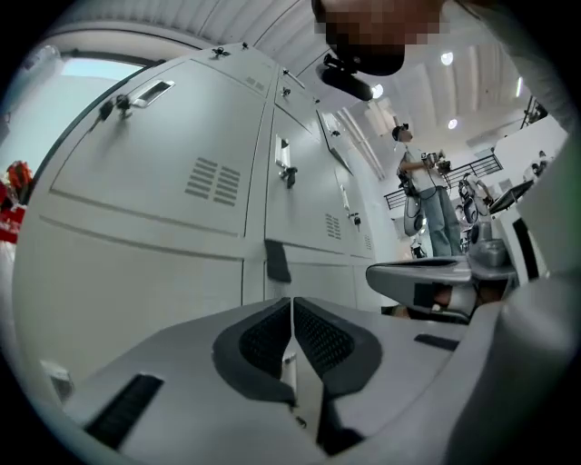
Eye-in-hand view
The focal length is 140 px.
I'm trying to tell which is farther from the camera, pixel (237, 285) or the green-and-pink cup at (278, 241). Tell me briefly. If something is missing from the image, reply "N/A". N/A
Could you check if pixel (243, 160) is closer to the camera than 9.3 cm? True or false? False
